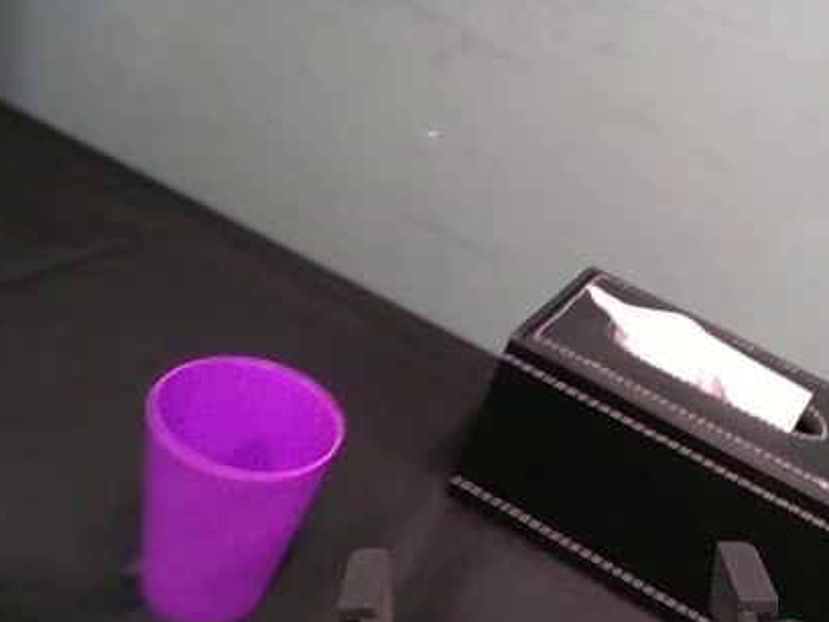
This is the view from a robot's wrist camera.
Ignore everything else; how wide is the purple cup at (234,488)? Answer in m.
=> 0.06 m
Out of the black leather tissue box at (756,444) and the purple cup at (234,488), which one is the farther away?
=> the black leather tissue box
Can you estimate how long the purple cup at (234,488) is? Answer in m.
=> 0.09 m
